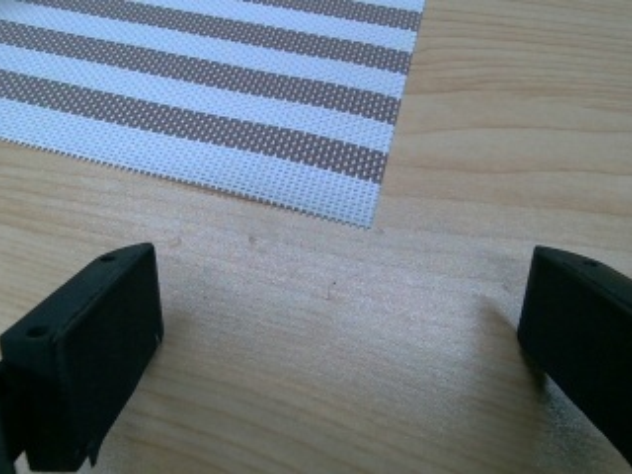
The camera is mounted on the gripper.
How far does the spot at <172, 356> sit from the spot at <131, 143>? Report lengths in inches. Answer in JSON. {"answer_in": 2.6}
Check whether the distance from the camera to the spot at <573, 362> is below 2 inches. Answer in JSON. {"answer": false}
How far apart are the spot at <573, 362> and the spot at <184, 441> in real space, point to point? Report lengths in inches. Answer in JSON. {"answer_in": 3.1}
